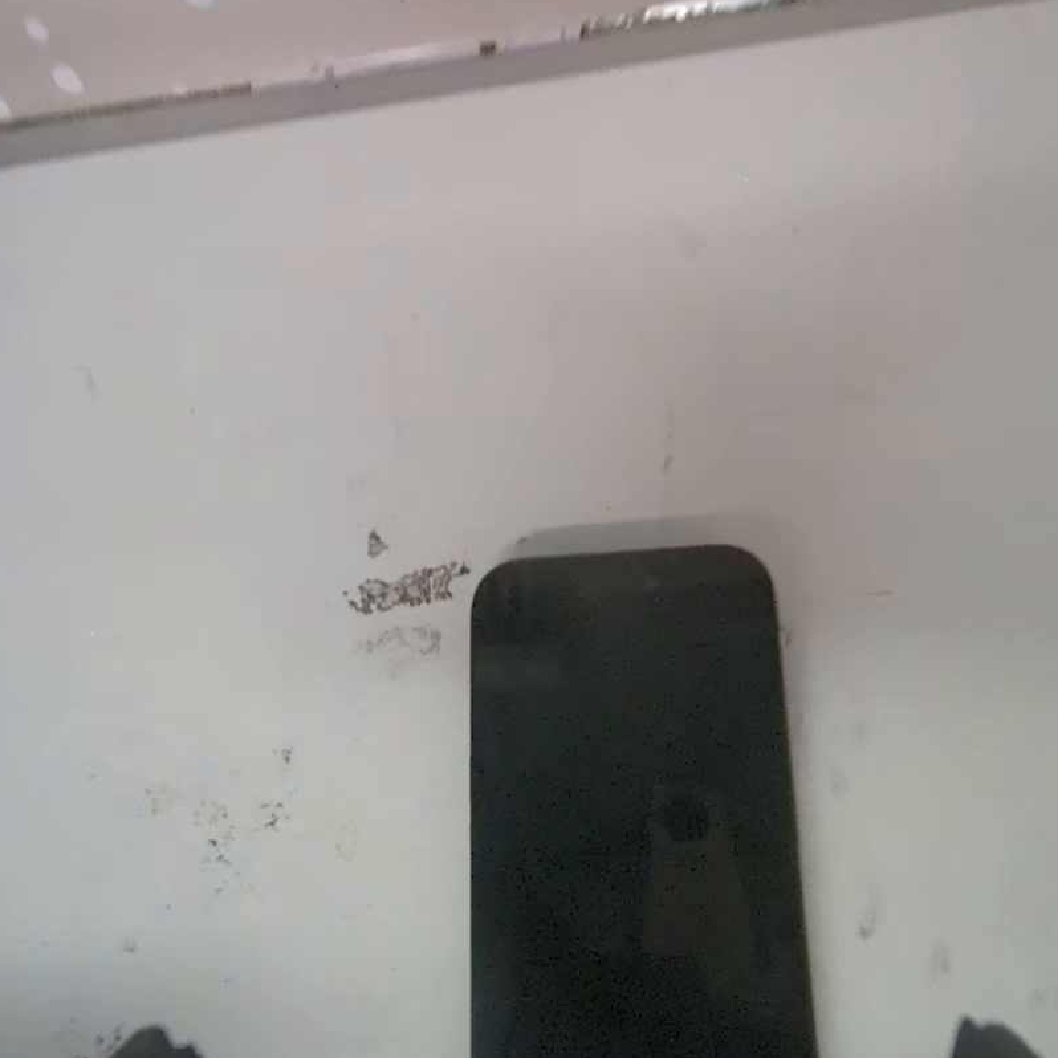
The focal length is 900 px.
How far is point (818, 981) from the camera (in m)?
0.19
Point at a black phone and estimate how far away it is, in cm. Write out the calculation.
Location: (645, 1030)
Opposite edges: (471, 942), (805, 942)
Apparent size = 805 - 471 = 334 px
Actual size: about 7.2 cm
Depth = focal length * actual size / apparent size = 900 * 7.2 / 334 = 19.4 cm
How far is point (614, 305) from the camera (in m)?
0.24
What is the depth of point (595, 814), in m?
0.20
